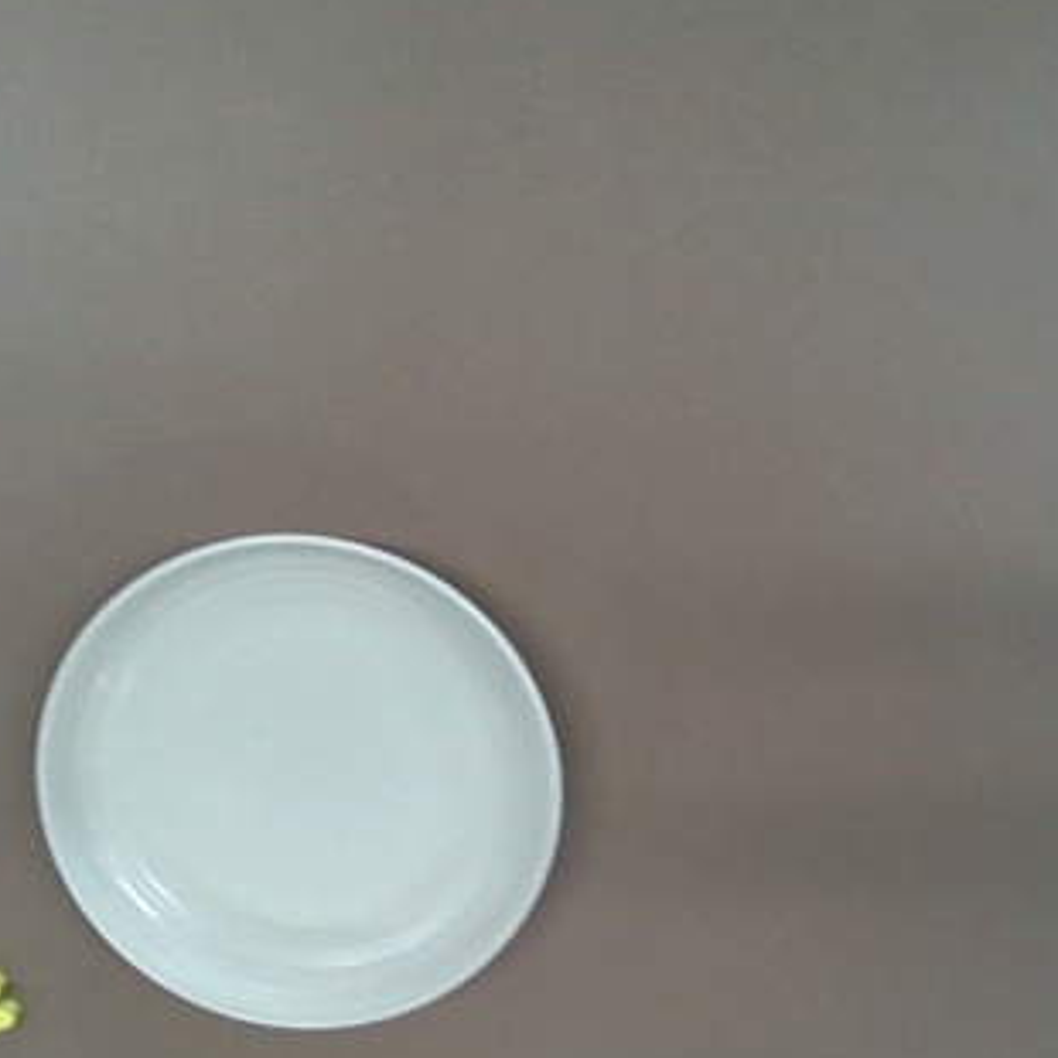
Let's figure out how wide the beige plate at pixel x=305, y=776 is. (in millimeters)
Somewhere near 199 mm.
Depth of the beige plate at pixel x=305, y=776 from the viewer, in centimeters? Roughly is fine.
Roughly 52 cm from the viewpoint.
